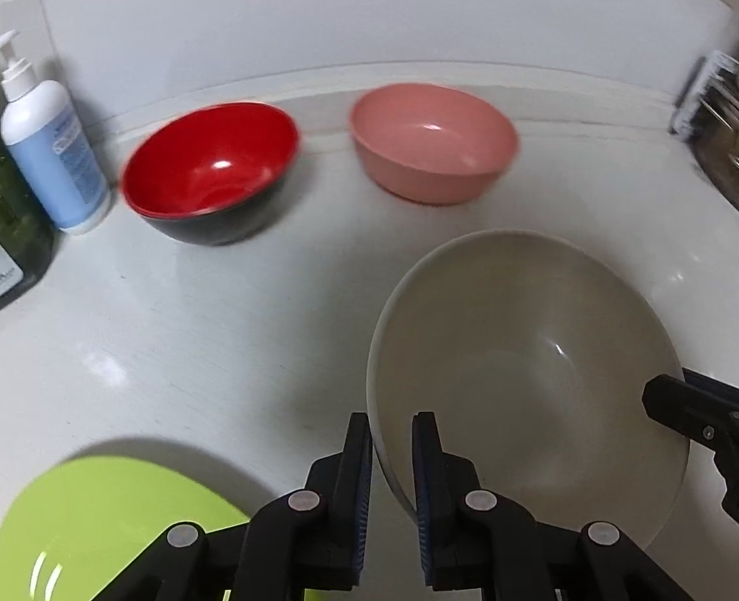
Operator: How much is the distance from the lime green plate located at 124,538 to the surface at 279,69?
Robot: About 34.9 cm.
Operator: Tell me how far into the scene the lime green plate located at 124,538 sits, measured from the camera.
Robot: About 14.9 cm.
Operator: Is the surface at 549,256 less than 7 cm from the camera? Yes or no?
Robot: No.
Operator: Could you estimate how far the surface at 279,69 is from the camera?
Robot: About 29.2 cm.
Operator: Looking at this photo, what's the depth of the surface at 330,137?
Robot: About 34.1 cm.
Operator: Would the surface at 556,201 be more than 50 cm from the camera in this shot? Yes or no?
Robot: No.
